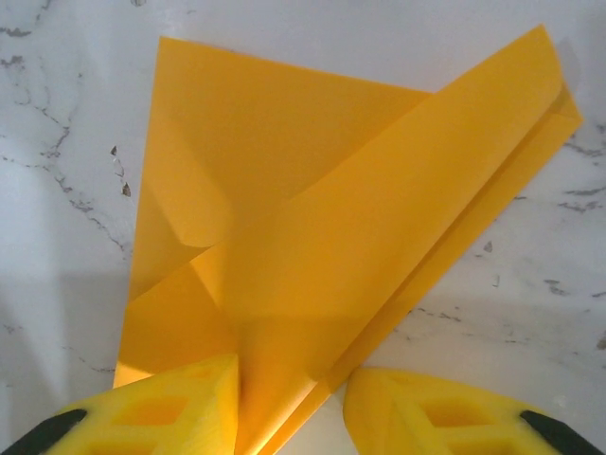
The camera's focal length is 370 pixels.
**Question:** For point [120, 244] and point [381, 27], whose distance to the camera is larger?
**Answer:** Point [120, 244]

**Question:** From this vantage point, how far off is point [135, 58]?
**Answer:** 8.7 cm

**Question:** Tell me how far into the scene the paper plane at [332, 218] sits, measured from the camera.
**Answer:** 8.1 cm

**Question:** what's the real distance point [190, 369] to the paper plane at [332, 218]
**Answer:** 4.5 cm

